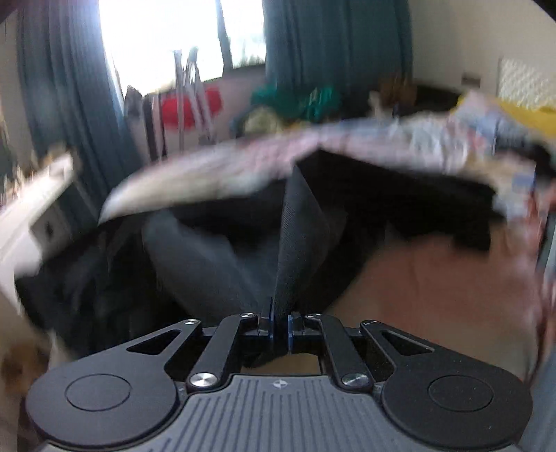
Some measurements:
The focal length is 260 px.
depth gap the spot at pixel 193,143 vs the spot at pixel 192,162: 73.3 centimetres
depth gap the spot at pixel 107,174 vs the spot at pixel 247,427: 148.0 centimetres
depth gap the spot at pixel 305,107 vs the spot at pixel 387,121: 64.9 centimetres
measured distance the spot at pixel 334,132 to the spot at pixel 387,121: 23.0 centimetres
